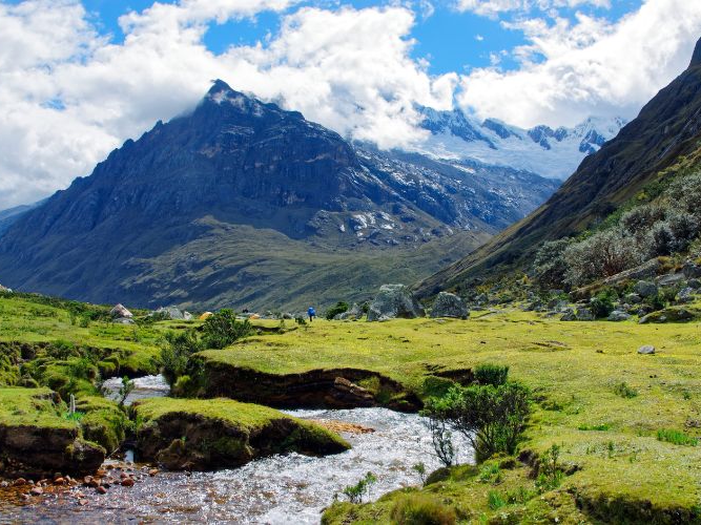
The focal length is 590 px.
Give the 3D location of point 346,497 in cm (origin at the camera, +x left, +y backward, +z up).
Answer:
(19, -2893, -1156)

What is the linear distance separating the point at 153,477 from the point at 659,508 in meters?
26.0

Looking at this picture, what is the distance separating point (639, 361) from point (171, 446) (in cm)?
3190

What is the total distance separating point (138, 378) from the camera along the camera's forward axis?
7020 cm

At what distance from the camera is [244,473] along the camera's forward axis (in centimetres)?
3314

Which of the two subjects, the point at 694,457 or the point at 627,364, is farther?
the point at 627,364

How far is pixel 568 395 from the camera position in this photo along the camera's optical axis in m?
35.0

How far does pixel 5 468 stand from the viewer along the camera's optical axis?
106 feet

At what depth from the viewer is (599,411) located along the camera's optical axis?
30.8m

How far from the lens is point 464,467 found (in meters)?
26.4

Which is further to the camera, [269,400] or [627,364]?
[269,400]

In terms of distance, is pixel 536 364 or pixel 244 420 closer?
pixel 244 420

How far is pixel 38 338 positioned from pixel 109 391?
2806 centimetres

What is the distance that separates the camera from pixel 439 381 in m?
45.5

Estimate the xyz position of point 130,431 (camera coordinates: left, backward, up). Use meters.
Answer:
(14.59, -39.75, -11.24)

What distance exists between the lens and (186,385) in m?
53.1

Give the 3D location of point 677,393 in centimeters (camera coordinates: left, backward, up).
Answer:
(-1827, -3212, -732)

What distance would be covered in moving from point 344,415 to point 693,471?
28796 mm

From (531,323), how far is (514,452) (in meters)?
47.5

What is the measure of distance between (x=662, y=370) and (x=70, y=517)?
34907 millimetres

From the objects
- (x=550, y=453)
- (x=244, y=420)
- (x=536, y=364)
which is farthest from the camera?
(x=536, y=364)

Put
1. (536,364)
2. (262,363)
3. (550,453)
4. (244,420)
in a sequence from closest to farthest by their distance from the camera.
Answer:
(550,453), (244,420), (536,364), (262,363)

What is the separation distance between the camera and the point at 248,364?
50455 mm
